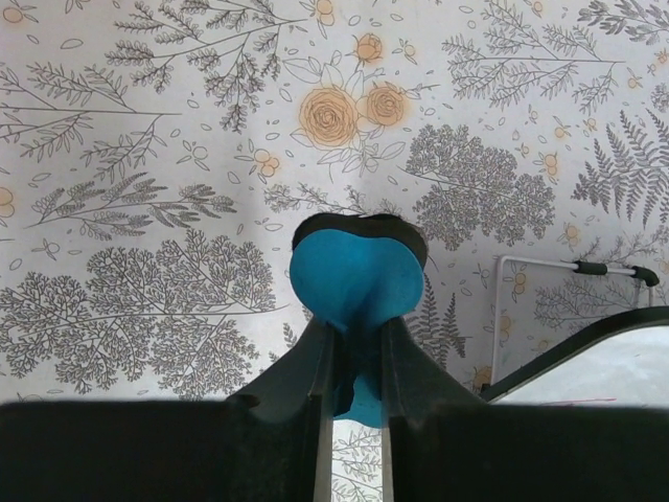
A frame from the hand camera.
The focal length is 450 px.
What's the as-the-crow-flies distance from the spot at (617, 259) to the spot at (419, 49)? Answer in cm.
23.6 cm
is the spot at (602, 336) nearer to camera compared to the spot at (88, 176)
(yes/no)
yes
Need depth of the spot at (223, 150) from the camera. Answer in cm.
28.1 cm
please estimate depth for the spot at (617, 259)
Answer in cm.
35.9 cm
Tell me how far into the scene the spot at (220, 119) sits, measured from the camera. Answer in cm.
28.0 cm
